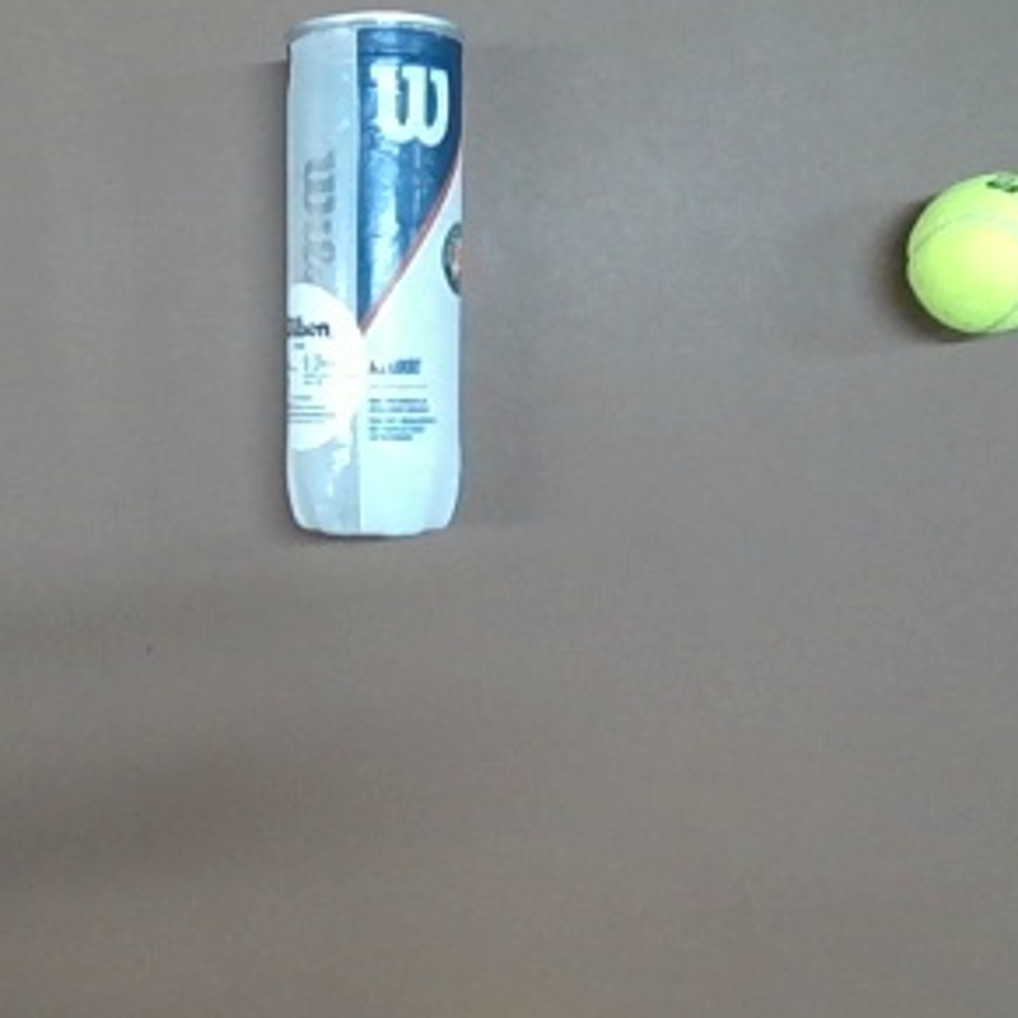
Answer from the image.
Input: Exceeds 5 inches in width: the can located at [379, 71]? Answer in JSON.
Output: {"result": false}
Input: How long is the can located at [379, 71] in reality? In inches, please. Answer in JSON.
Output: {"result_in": 8.3}
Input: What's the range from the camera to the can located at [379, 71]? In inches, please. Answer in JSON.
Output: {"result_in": 21.2}
